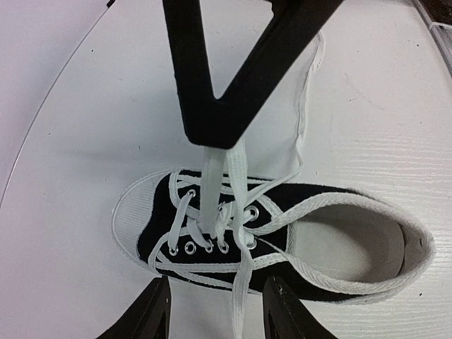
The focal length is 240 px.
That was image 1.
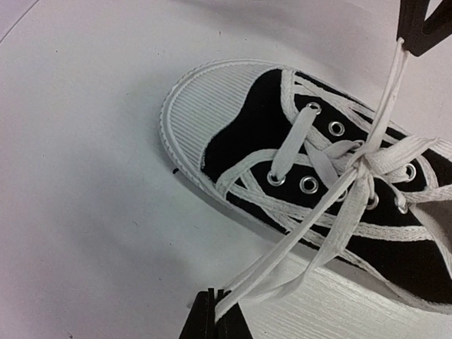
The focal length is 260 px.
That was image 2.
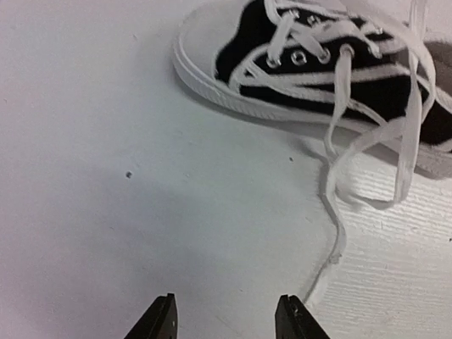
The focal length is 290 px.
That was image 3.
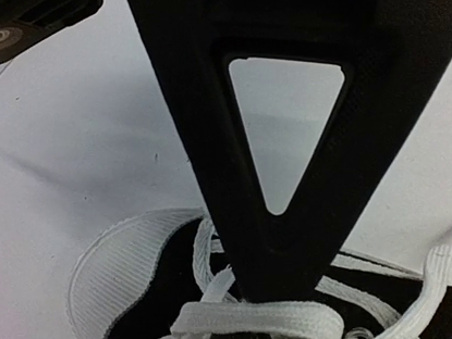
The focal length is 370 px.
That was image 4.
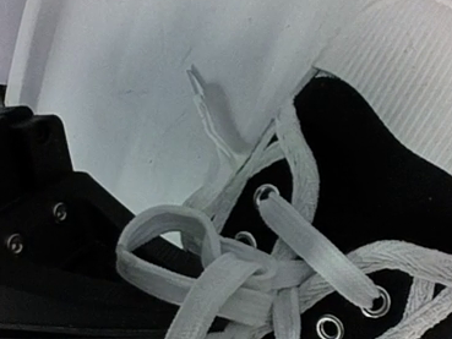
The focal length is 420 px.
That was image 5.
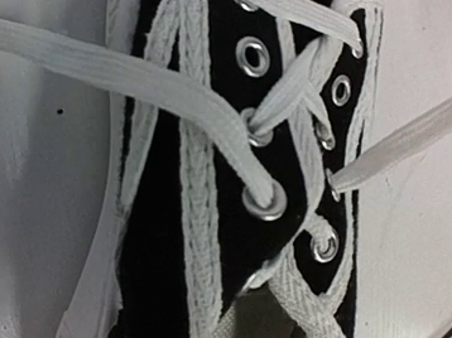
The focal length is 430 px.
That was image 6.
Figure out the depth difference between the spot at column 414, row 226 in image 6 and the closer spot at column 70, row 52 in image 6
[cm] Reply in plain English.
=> The range offset of the spot at column 414, row 226 in image 6 beyond the spot at column 70, row 52 in image 6 is 11.7cm.
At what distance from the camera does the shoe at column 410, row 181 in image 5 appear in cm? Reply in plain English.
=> The range from the camera to the shoe at column 410, row 181 in image 5 is 9.7cm.
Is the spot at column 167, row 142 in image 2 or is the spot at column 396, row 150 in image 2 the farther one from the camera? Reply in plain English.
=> When the spot at column 167, row 142 in image 2 and the spot at column 396, row 150 in image 2 are compared by camera distance, the farther is the spot at column 167, row 142 in image 2.
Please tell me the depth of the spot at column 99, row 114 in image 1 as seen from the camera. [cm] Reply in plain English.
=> The depth of the spot at column 99, row 114 in image 1 is 32.1cm.
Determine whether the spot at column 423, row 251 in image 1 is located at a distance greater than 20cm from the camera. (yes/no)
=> No.
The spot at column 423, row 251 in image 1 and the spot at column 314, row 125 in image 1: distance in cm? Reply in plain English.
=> The spot at column 314, row 125 in image 1 lies at a distance from the spot at column 423, row 251 in image 1 of about 15.5cm.
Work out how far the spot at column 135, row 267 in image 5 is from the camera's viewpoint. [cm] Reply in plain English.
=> The spot at column 135, row 267 in image 5 has a depth from the camera of 10.6cm.
